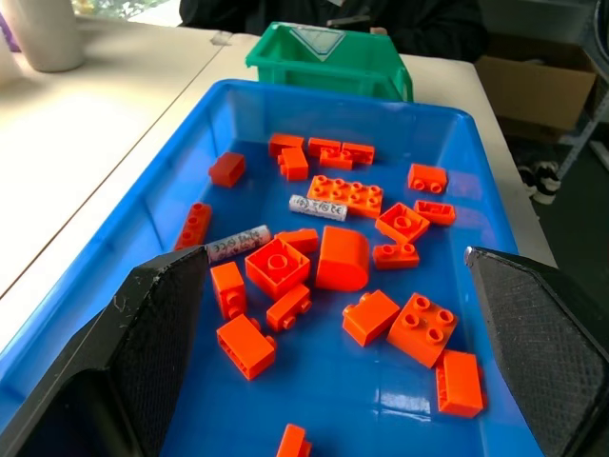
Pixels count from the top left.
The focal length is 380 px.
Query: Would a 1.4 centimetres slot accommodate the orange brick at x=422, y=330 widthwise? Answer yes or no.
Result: No
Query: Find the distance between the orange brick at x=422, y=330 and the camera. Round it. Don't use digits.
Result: Twenty-one centimetres
